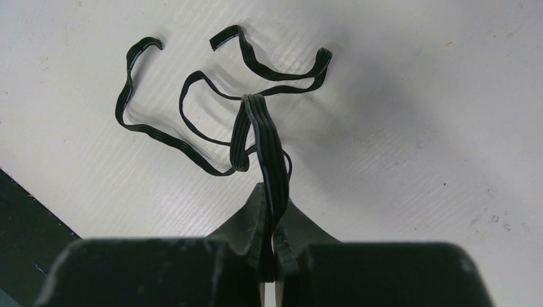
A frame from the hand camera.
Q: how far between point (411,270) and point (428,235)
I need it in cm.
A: approx 19.1 centimetres
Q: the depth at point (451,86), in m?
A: It's roughly 0.164 metres from the lens.
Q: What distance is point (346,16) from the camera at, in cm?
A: Close to 16.5 centimetres.
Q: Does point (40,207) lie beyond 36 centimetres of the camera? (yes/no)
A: no
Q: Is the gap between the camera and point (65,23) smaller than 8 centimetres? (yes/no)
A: no
